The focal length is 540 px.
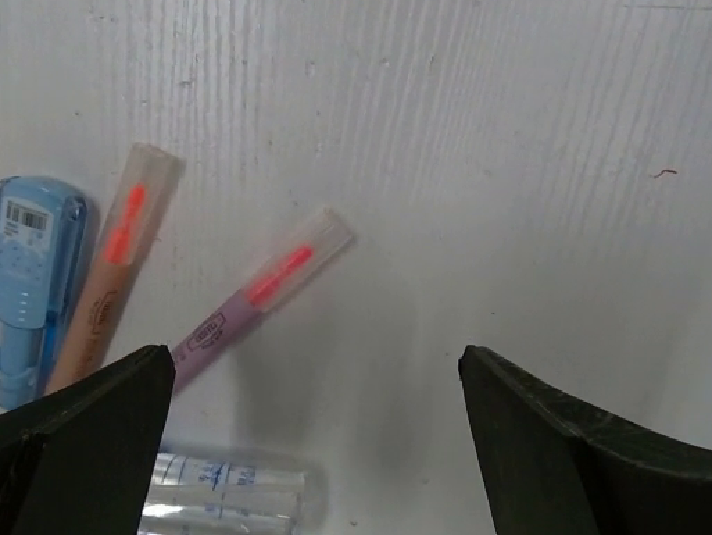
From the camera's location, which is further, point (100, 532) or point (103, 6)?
point (103, 6)

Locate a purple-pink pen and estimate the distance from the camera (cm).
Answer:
[260,295], 17.9 cm

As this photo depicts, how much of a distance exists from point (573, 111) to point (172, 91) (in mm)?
122

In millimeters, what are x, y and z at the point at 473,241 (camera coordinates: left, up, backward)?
(-38, 8, -177)

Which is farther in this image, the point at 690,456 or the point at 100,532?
the point at 100,532

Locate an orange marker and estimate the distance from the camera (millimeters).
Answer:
(103, 299), 177 millimeters

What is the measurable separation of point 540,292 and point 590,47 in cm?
7.5

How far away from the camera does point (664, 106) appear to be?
0.546ft

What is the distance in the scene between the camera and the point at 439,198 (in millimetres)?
174

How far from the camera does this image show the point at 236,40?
16.4 centimetres

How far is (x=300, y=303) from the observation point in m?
0.18

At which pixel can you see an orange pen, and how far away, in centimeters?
(111, 270), 17.4 centimeters

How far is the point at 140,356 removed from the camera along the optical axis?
130 mm

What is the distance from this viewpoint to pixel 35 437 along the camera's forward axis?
3.21 inches

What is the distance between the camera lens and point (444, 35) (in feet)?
0.53

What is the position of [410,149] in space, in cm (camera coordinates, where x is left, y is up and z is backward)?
(-1.7, 3.6, -17.1)

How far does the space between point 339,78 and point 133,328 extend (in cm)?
10.9

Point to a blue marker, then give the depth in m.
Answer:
(29, 285), 0.171 m

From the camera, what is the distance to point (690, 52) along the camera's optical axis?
0.16m

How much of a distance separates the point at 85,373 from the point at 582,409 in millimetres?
164

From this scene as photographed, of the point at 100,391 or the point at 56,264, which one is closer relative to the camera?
the point at 100,391

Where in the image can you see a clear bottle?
(222, 506)
